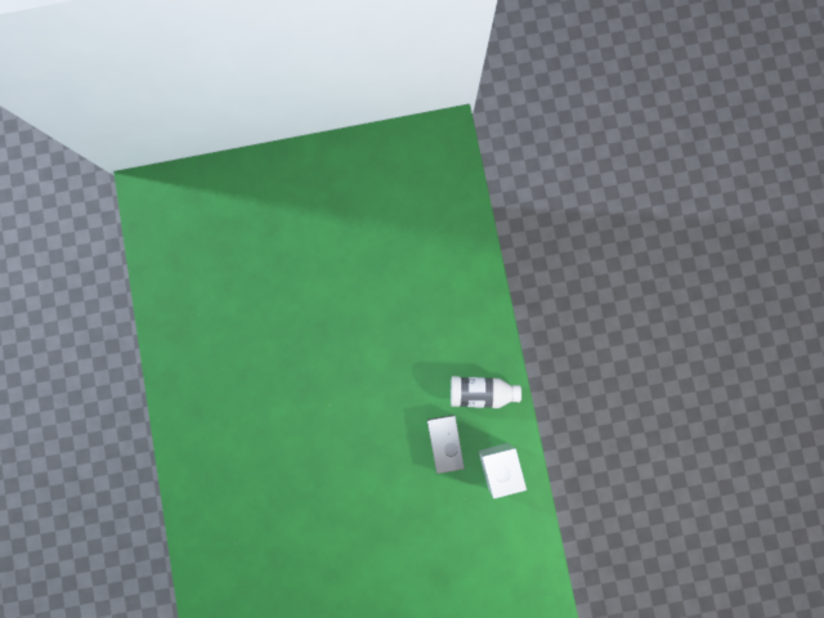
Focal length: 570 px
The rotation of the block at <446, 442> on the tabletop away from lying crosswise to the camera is 80°.
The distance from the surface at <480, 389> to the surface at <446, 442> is 117 mm.
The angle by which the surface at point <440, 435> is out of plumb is 88°.
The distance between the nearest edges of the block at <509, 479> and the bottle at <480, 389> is 70 mm.
